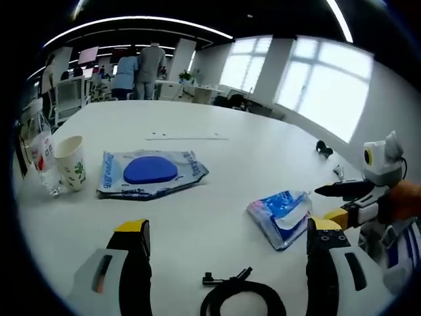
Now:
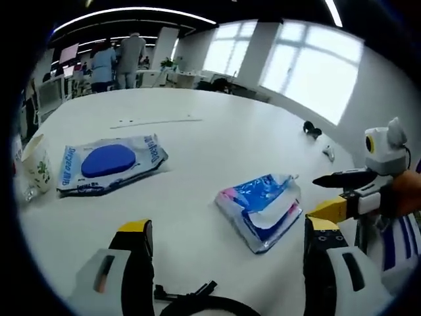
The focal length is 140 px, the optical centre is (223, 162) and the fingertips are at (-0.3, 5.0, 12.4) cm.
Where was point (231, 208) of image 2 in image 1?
[259, 214]
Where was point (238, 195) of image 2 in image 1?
[264, 206]
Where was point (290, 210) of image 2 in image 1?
[303, 219]
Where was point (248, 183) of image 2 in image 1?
[271, 197]
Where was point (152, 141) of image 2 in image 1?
[191, 157]
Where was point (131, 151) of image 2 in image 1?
[172, 164]
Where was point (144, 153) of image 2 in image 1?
[185, 167]
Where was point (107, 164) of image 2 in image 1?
[150, 173]
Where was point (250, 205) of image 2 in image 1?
[274, 213]
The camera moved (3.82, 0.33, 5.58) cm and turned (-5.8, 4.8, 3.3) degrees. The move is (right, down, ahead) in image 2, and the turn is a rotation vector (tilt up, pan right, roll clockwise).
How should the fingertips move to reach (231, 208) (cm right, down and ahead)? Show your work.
Match in image 1: (259, 214)
Lens distortion: too large to triangulate
Depth ≈ 17.3 cm
Right of the camera ≈ 0.9 cm
Down from the camera ≈ 5.9 cm
Offset = (right, down, depth) − fingertips = (0.9, 5.9, 17.3) − (-0.3, 5.0, 12.4) = (1.2, 0.9, 4.9) cm
Between the fingers? no
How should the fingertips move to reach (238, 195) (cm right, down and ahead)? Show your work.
Match in image 1: (264, 206)
Lens distortion: too large to triangulate
Depth ≈ 21.1 cm
Right of the camera = (x − centre x) × depth ÷ focal length = (238 − 223) × 21.1 ÷ 140 = 2.3 cm
Down from the camera = (y − centre y) × depth ÷ focal length = (195 − 162) × 21.1 ÷ 140 = 5.0 cm
Offset = (right, down, depth) − fingertips = (2.3, 5.0, 21.1) − (-0.3, 5.0, 12.4) = (2.6, 0.0, 8.7) cm
Between the fingers? no
